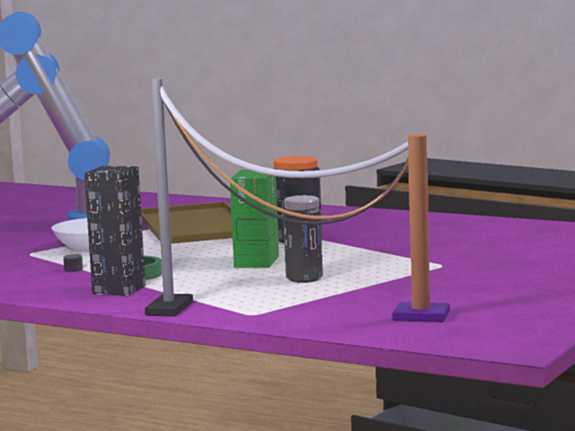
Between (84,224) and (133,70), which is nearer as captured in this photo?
(84,224)

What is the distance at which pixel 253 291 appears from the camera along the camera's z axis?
2.614m

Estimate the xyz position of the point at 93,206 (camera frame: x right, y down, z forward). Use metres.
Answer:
(-0.316, -0.015, 2.603)

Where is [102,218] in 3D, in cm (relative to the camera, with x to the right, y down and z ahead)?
(-30.2, 0.5, 260.2)

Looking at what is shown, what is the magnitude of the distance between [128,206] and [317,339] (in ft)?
1.512

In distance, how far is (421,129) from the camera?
5.708 metres

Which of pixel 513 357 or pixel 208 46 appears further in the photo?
pixel 208 46

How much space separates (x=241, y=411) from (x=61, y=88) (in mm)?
1651

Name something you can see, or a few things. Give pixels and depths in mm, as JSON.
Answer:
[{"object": "box", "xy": [253, 224], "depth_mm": 2760}]

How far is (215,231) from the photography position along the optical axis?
3079 millimetres

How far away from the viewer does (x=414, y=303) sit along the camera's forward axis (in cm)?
240.9

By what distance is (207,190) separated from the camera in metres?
5.670

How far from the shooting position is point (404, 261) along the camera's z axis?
2779 millimetres

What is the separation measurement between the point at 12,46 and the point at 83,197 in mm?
327

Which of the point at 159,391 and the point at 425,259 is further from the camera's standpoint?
the point at 159,391

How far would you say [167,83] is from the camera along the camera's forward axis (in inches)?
219.72

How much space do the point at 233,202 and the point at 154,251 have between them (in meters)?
0.248

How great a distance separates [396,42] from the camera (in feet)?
18.495
